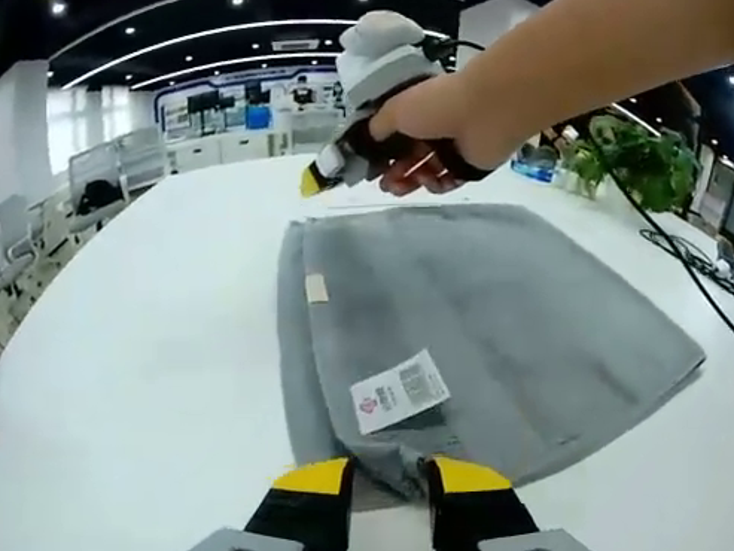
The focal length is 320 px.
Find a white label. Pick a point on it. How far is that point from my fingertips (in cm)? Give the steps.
Where the fingertips would meet: pixel (396, 441), depth ≈ 12.4 cm
White label: pixel (399, 390), depth ≈ 16.7 cm
Ahead = object depth − fingertip depth = 16.7 − 12.4 = 4.3 cm
Right of the fingertips ≈ 0.1 cm
Down from the fingertips ≈ -1.2 cm
Straight-line distance = √(ahead² + right² + down²) = √(4.3² + 0.1² + (-1.2)²) = 4.5 cm
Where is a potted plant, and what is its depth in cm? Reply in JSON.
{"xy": [637, 164], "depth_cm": 55.2}
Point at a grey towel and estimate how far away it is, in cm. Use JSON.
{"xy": [505, 328], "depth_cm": 23.5}
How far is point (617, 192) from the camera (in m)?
0.739
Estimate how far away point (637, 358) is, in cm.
21.8
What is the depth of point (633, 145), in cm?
53.5
